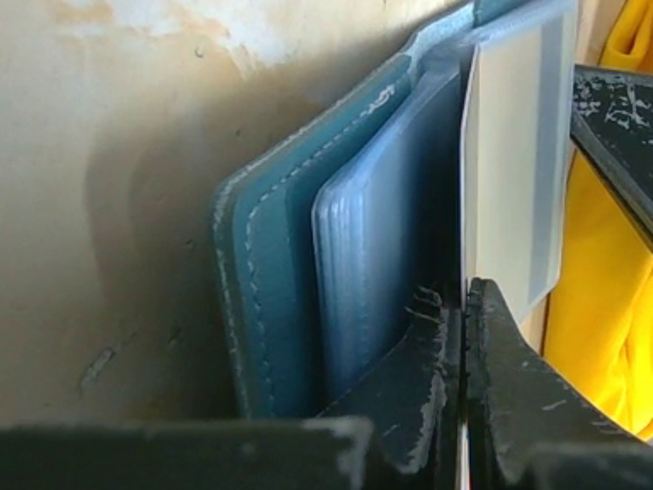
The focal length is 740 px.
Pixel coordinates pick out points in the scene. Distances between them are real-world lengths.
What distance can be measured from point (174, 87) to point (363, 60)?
0.149ft

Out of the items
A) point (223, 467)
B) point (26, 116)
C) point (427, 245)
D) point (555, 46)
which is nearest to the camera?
point (223, 467)

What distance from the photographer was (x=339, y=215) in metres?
0.105

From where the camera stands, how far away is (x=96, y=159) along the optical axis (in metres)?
0.086

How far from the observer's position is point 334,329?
0.111 meters

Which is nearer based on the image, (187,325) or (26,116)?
(26,116)

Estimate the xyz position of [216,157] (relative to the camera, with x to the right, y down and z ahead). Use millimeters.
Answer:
(-14, -12, 103)

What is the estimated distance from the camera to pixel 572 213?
0.274 meters

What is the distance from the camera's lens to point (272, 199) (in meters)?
0.097

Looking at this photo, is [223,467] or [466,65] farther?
[466,65]

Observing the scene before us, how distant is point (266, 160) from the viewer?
0.098 metres

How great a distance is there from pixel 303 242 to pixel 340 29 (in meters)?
0.038

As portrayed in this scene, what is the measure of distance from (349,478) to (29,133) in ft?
0.189

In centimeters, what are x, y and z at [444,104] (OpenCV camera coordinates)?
(2.2, -2.7, 13.6)

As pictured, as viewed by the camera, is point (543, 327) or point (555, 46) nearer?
point (555, 46)

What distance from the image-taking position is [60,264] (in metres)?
0.086

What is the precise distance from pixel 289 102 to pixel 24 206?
0.149 feet

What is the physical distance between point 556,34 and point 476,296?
76 millimetres

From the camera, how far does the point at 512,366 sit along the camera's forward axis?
0.320ft

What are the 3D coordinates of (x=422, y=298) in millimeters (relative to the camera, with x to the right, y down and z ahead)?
(17, 10, 131)

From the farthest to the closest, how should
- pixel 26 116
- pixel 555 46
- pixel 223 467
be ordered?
pixel 555 46 → pixel 26 116 → pixel 223 467

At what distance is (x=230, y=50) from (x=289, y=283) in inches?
1.29

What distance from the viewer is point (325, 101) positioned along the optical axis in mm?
122
